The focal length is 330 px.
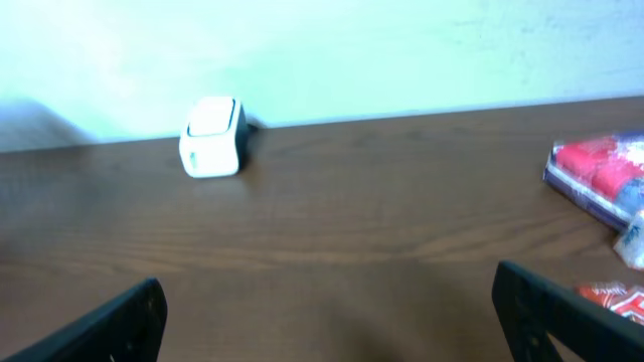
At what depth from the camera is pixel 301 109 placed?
0.605 metres

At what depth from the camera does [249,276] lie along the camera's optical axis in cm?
34.2

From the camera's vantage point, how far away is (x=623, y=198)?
0.310 meters

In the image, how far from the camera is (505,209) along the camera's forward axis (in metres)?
0.376

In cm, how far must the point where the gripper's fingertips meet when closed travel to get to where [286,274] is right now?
25.4

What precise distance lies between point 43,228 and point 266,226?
325 millimetres

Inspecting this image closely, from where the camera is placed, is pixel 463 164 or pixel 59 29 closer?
pixel 463 164

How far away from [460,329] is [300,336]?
134mm

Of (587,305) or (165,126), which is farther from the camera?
(165,126)

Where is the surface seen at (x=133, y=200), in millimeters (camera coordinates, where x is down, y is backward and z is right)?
(31, -484, -277)

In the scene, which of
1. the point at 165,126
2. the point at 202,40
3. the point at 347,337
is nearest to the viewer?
the point at 347,337

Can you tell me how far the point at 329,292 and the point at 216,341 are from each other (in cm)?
10.9

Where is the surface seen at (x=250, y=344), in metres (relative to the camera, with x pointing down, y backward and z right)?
(0.142, -0.280, -0.060)

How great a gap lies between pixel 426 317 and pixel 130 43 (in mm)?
610

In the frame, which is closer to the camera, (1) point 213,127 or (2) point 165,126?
(1) point 213,127

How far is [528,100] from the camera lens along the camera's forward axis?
570mm

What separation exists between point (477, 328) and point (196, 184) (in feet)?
1.349

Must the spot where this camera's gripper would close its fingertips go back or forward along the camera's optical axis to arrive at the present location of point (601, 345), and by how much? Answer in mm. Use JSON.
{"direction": "back", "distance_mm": 35}

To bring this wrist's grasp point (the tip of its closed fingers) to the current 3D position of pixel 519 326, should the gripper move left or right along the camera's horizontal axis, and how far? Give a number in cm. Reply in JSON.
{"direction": "right", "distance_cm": 5.2}

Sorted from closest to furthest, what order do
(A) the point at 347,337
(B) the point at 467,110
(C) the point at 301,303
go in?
(A) the point at 347,337
(C) the point at 301,303
(B) the point at 467,110

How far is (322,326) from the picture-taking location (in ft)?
0.936

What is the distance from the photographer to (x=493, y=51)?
0.526m

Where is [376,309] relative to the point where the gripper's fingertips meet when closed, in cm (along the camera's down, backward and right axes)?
(8.2, -19.8, 5.2)

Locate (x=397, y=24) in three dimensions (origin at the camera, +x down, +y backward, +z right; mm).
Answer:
(-244, -511, 124)

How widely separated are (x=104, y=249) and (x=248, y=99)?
336 millimetres

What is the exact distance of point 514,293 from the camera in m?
0.084

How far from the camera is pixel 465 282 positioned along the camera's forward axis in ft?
0.997
